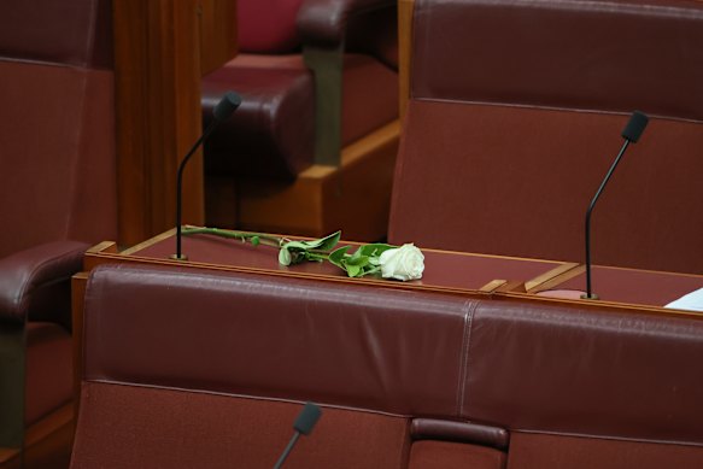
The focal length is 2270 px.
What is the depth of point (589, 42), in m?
4.299
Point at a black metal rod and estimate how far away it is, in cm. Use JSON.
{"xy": [589, 217], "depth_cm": 346.6}
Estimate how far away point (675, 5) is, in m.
4.272
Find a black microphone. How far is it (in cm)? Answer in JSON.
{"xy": [630, 138], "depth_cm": 344.3}
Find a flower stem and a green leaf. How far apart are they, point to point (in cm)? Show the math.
Flower stem: pixel (235, 235), depth ~ 376.4 cm
Green leaf: pixel (315, 244), depth ~ 364.0 cm
Gap across the image ~ 13.4 cm
Depth gap = 376.4 - 364.0 = 12.4 cm
Distance = sqrt(gap across the image**2 + depth gap**2) = sqrt(13.4**2 + 12.4**2) = 18.3 cm
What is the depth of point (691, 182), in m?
4.303
